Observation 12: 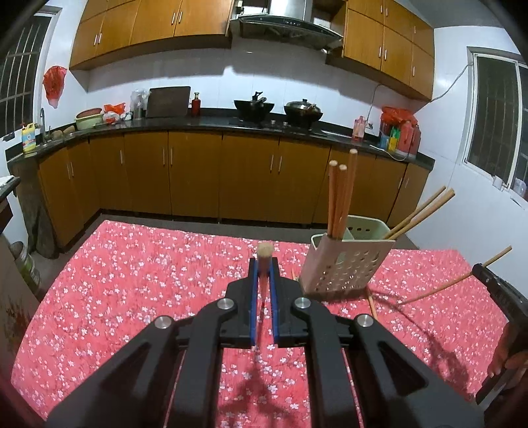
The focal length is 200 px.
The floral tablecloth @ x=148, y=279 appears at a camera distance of 31.3 cm.
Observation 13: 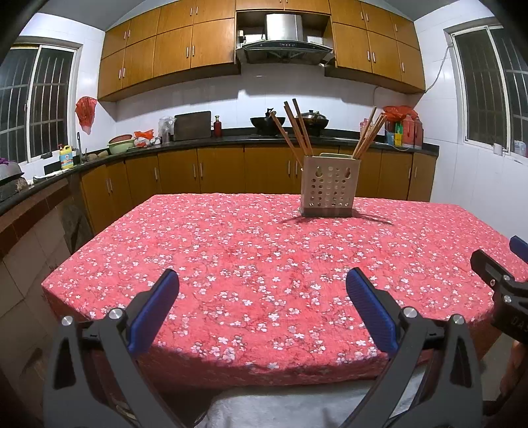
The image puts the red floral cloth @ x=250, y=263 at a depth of 31.4 cm.
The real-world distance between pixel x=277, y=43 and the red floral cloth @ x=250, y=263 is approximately 182.6 cm.
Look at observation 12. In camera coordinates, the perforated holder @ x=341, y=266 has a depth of 29.1 cm.
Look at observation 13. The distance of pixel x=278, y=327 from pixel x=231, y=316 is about 5.8 cm.
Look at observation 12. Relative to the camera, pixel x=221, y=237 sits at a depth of 45.6 cm.
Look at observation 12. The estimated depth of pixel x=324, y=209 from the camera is 164.5 cm.
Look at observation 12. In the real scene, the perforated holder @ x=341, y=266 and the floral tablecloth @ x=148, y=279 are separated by 33.3 cm, point to point.
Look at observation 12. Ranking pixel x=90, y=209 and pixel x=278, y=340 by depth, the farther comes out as pixel x=90, y=209.
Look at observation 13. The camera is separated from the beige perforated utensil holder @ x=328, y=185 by 45.0 cm.
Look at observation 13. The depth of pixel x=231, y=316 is 21.6 cm.
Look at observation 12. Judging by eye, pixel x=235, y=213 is 158.9 cm from the camera.
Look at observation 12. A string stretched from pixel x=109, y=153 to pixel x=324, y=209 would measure 183.8 cm.
